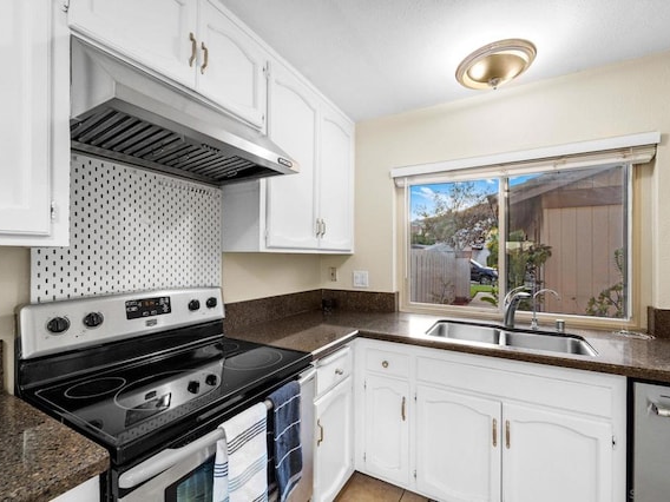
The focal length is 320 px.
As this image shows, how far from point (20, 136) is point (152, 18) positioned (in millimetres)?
591

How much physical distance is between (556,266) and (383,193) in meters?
1.19

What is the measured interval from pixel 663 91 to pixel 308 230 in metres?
1.98

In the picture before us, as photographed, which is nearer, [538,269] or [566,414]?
[566,414]

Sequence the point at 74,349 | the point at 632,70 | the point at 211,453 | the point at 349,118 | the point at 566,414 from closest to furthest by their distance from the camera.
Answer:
the point at 211,453 < the point at 74,349 < the point at 566,414 < the point at 632,70 < the point at 349,118

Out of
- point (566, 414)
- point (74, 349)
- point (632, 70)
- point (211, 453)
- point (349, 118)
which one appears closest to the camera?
point (211, 453)

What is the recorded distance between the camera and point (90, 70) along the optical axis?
879 millimetres

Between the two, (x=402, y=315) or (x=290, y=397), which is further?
(x=402, y=315)

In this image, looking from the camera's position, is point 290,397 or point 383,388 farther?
point 383,388

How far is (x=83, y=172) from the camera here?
3.86 feet

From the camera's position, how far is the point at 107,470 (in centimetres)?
71

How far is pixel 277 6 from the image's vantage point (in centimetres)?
135

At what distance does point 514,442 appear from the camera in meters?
1.42

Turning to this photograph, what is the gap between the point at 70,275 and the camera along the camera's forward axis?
1142 mm

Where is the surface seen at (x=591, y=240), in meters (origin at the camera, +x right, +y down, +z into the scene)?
(1.50, -0.06, 1.87)

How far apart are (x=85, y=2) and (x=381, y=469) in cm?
227

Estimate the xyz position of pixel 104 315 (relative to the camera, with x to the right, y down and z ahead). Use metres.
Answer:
(-0.83, 0.23, 1.18)

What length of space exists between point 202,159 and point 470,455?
1806 millimetres

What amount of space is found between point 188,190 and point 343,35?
3.38 feet

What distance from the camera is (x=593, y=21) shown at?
55.3 inches

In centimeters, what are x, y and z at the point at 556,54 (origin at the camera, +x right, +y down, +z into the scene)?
(113, -101, 164)

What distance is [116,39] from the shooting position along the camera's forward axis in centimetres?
99

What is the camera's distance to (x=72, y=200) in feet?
3.77
